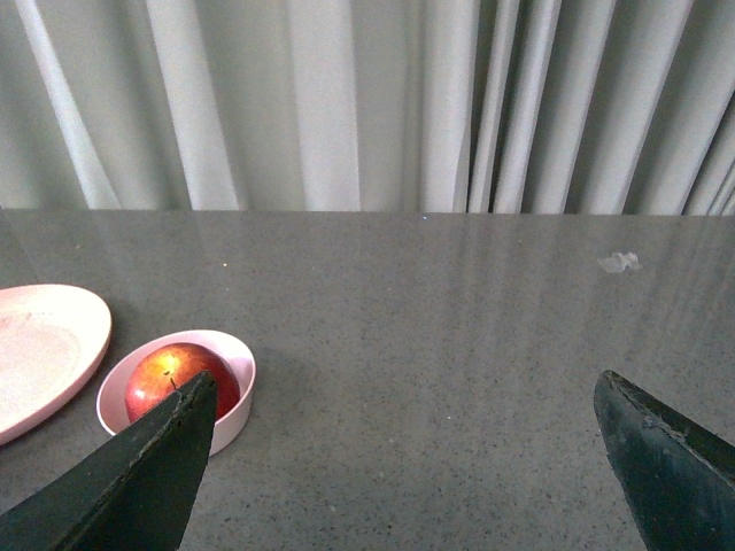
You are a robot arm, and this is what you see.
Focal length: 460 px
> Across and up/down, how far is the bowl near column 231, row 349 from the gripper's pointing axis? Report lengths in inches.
Move 5.2 inches left and 7.6 inches down.
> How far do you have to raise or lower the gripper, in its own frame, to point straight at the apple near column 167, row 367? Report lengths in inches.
Go 5.7 inches down.
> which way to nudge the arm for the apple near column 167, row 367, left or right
My answer: left.
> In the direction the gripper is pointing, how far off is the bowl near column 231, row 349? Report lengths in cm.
I'd say 25.2 centimeters.
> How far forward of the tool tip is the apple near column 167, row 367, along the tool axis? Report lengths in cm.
Something like 17.3 centimeters.
